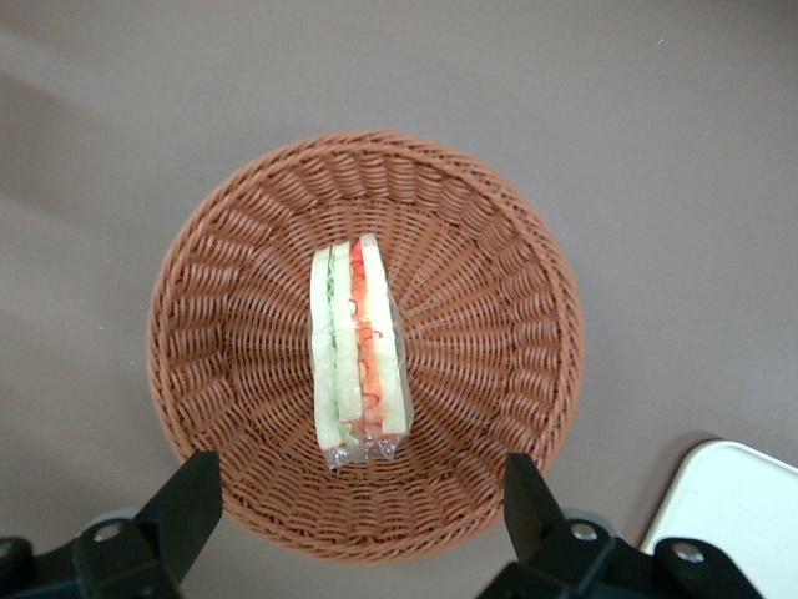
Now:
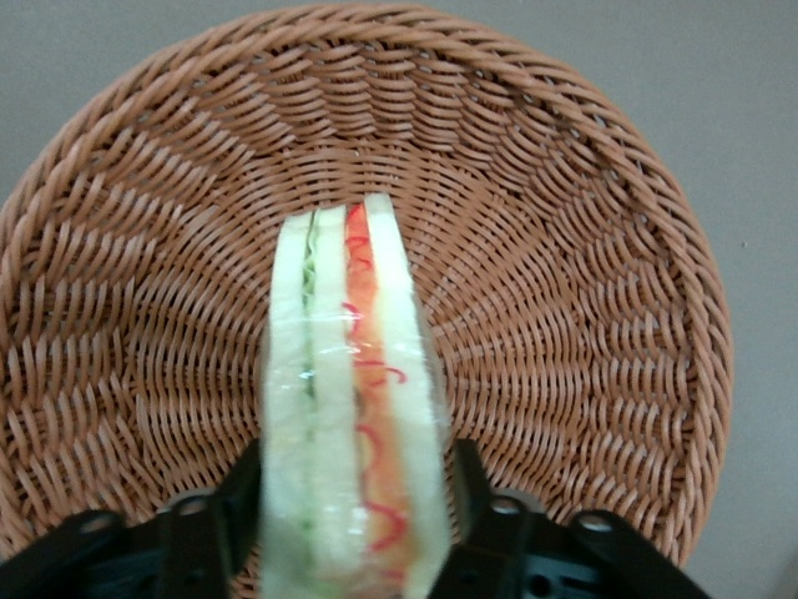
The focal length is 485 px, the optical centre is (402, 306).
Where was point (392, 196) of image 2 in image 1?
[377, 233]
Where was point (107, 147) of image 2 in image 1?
[216, 221]
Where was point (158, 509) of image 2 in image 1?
[250, 433]
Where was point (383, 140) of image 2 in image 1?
[371, 198]
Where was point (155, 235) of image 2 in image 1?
[238, 266]
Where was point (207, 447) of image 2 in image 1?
[276, 393]
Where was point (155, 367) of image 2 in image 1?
[242, 346]
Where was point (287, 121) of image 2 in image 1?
[312, 193]
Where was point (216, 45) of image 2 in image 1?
[272, 161]
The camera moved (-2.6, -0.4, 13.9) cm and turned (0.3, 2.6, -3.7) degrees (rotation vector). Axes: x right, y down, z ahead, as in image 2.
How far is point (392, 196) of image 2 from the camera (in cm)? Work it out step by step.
Same point in image 1: (377, 233)
Lens distortion: small
With the camera's turn undone = (377, 233) rotated by (-0.3, -2.6, 3.7) degrees = (360, 233)
Disparity in y = 233 - 196 = 37 px
Pixels from centre = 233 - 306 = -73 px
Depth = (focal length · move down - pixels from centre · move ahead) / disparity = (485 · (-0.4) - (-73) · 13.9) / 37 = (-194 - (-1014.7)) / 37 = 820.7 / 37 = 22.2 cm
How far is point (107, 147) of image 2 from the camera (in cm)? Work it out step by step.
Same point in image 1: (216, 221)
Lens distortion: small
With the camera's turn undone = (216, 221) rotated by (-0.3, -2.6, 3.7) degrees = (196, 209)
Disparity in x = 196 - 107 = 89 px
Pixels from centre = 196 - 402 = -206 px
Depth = (focal length · move right - pixels from centre · move ahead) / disparity = (485 · (-2.6) - (-206) · 13.9) / 89 = (-1261 - (-2863.4)) / 89 = 1602.4 / 89 = 18.0 cm
